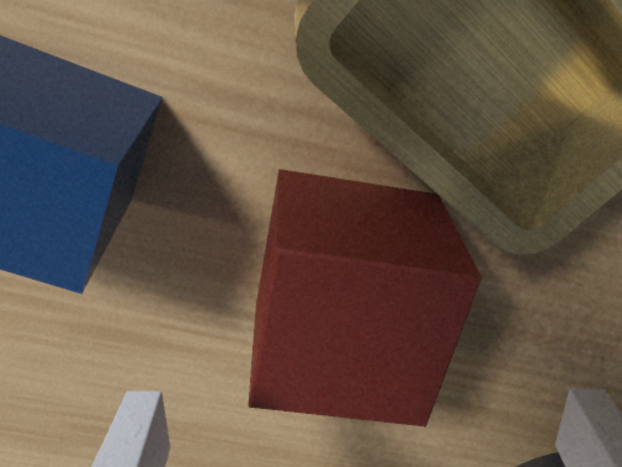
### Depth estimate for the cube located at <357, 301>, please. [cm] A rough figure will do.
15 cm

### Depth estimate for the tray located at <504, 75>, please. [cm] A rough figure will do.
17 cm

### how far away is the cube located at <357, 301> from the tray located at <504, 75>
[cm] A rough figure will do.
8 cm

### Estimate the true distance between the spot at pixel <328, 215> and the block located at <25, 157>. [cm] A rough figure will do.
7 cm

### Camera distance of the block located at <25, 157>? [cm] A rough figure will do.
13 cm

